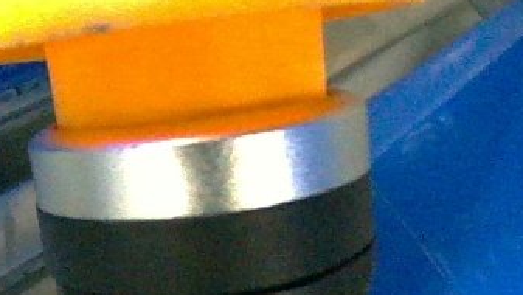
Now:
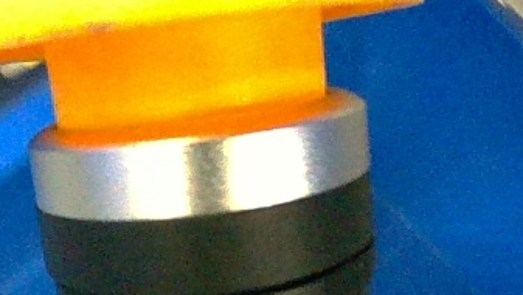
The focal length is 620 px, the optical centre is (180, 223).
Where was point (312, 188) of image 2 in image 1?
moved
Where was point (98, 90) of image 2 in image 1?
moved
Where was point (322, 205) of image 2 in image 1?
on the gripper
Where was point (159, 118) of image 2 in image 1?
moved
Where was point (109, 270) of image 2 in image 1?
on the gripper
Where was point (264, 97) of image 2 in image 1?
moved
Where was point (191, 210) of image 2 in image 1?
moved
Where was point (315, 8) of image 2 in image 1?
on the gripper
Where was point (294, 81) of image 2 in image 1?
moved
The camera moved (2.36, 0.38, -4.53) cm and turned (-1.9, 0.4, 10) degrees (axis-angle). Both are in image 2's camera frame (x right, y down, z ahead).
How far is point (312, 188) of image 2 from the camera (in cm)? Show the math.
In image 1: it moved, so can't triangulate
Depth by eye ≈ 6.1 cm
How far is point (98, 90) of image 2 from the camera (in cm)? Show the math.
In image 1: it moved, so can't triangulate
Depth by eye ≈ 6.2 cm
